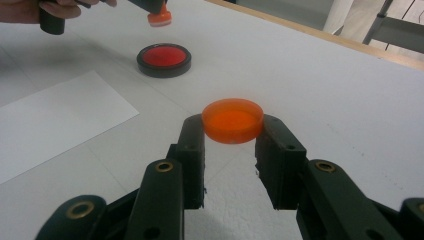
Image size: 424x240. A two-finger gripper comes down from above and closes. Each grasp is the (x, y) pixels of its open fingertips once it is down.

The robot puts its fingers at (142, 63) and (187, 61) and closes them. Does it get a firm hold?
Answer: No

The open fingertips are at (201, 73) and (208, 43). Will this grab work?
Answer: No

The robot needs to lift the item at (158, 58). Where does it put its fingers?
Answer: [[129, 64], [199, 60]]

